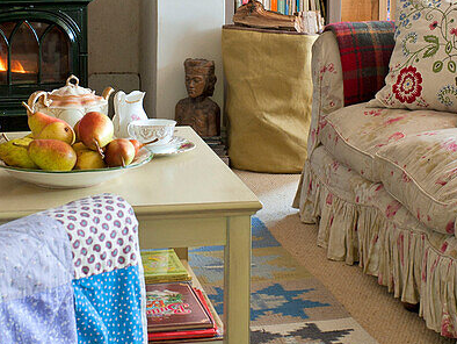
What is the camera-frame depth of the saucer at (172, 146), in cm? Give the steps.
Opposite edges: (151, 153), (193, 143)
True span parallel to the image plane ≈ 11.0 cm
Span in the image = √((193 − 151)² + (153 − 143)²) = 43 px
Focal length ≈ 1070 px
Depth = focal length × true span / span in the image = 1070 × 11.0 / 43 = 273.7 cm
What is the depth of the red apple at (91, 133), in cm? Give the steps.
Opposite edges: (74, 129), (114, 129)
True span parallel to the image plane ≈ 8.7 cm
Span in the image = 114 − 74 = 40 px
Depth = focal length × true span / span in the image = 1070 × 8.7 / 40 = 232.7 cm
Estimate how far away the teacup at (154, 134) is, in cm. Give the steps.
Opposite edges: (128, 132), (173, 135)
True span parallel to the image plane ≈ 11.4 cm
Span in the image = √((173 − 128)² + (135 − 132)²) = 45 px
Depth = focal length × true span / span in the image = 1070 × 11.4 / 45 = 271.1 cm
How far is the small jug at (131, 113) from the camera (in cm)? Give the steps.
Opposite edges: (122, 91), (122, 137)
True span parallel to the image plane ≈ 11.9 cm
Span in the image = 137 − 91 = 46 px
Depth = focal length × true span / span in the image = 1070 × 11.9 / 46 = 276.8 cm
